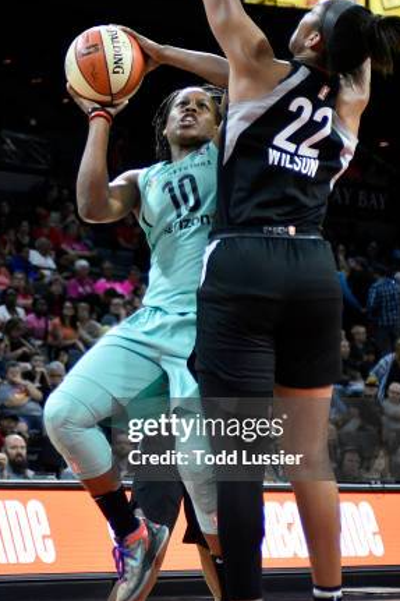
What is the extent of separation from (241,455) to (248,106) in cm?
106

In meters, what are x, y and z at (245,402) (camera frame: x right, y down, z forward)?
(0.14, 0.30, 4.14)

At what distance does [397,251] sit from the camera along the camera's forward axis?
23.7m

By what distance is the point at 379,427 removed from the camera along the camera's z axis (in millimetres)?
13110

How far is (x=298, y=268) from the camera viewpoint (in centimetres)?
415

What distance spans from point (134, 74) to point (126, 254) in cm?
1502

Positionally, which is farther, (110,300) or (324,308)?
(110,300)

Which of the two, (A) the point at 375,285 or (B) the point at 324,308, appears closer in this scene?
(B) the point at 324,308

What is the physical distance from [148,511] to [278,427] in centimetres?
109

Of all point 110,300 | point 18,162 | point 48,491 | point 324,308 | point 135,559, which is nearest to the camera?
point 324,308

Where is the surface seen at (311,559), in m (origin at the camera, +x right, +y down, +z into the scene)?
(0.35, 0.81, 4.33)

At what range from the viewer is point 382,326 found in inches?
739

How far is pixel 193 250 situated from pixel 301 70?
1179 millimetres

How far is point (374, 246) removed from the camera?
23.6 meters

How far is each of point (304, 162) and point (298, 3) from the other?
18.4 metres

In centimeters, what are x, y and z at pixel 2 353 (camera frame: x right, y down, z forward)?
(-203, 54, 1417)

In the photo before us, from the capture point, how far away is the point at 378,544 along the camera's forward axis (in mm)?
11844

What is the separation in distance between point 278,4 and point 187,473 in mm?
17642

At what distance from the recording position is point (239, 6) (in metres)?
4.21

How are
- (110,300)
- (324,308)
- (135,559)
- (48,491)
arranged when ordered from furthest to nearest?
(110,300), (48,491), (135,559), (324,308)

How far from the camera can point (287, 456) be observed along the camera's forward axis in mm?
4291

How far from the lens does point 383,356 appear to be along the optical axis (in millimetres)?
18246

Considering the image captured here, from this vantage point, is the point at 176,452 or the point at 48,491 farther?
the point at 48,491
